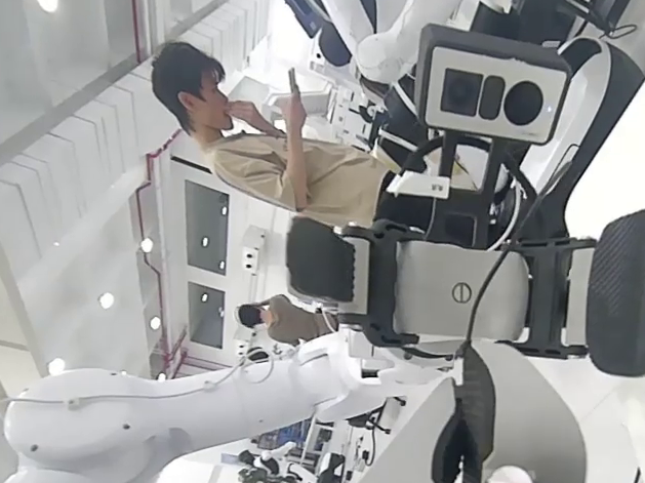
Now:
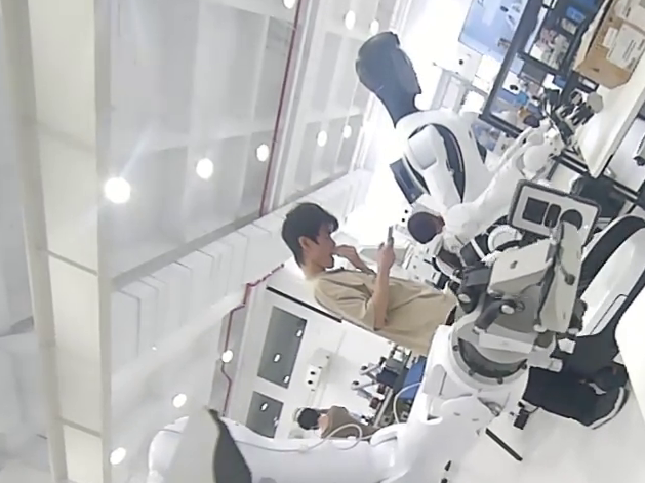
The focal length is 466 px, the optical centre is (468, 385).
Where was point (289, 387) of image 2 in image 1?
[227, 273]
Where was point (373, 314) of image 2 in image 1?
[292, 190]
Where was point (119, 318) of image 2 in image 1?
[0, 212]
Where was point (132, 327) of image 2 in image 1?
[21, 222]
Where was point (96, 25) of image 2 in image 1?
out of view
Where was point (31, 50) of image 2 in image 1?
out of view
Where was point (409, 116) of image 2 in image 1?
out of view
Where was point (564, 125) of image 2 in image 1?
out of view
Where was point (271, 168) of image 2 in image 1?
out of view
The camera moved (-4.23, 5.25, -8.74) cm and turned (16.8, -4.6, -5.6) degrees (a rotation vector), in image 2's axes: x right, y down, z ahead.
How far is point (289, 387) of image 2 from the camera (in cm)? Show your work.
In image 1: (227, 273)
Lens distortion: small
Corrected for the turn = (227, 273) rotated by (-16.8, 4.6, 5.6) degrees = (284, 394)
Disparity in y = 394 - 387 = 7 px, too small to triangulate
Estimated depth: about 573.6 cm
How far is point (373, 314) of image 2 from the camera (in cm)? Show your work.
In image 1: (292, 190)
Lens distortion: small
Corrected for the turn = (292, 190) rotated by (-16.8, 4.6, 5.6) degrees = (357, 327)
Disparity in x = 357 - 373 = -16 px
Pixels from centre = 357 - 468 = -111 px
Depth = (focal length * move right - pixels from centre * move ahead) / disparity = (466 * (-4.23) - (-111) * (-8.74)) / (-16) = (-1971.18 - 970.14) / (-16) = -2941.32 / (-16) = 183.8 cm
